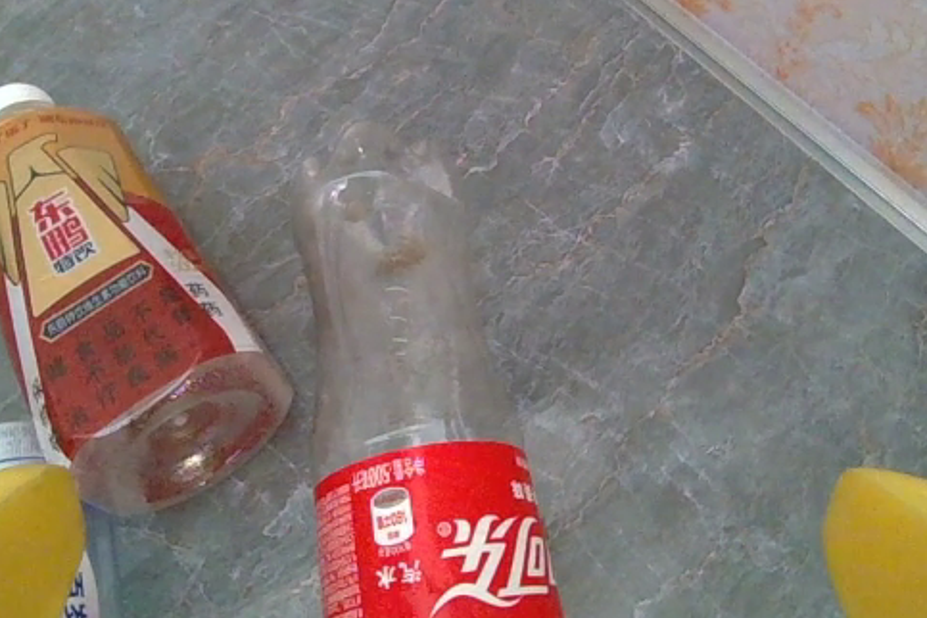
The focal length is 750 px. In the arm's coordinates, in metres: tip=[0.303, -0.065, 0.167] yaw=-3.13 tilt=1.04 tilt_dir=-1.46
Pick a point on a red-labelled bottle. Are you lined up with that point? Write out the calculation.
Red-labelled bottle: pixel (428, 544)
Where the gripper would land if lowered vertically: (519, 599)
Offset right in the image ≈ -0.021 m
Offset up in the image ≈ 0.011 m
Image right, in the arm's axes = (cos(yaw), sin(yaw)) = (cos(-3.13), sin(-3.13)) = (-1.000, -0.012)
Image up, in the arm's axes = (-sin(yaw), cos(yaw)) = (0.012, -1.000)
Move = offset right × image right + offset up × image up = -0.021 × (-1.000, -0.012) + 0.011 × (0.012, -1.000) = (0.021, -0.011) m
Target = tip + move = (0.303, -0.065) + (0.021, -0.011) = (0.324, -0.076) m
Length of the move = √(0.021² + (-0.011)²) = 0.024 m
Lined up (within 0.02 m)? 0.024 ≥ 0.02, so no
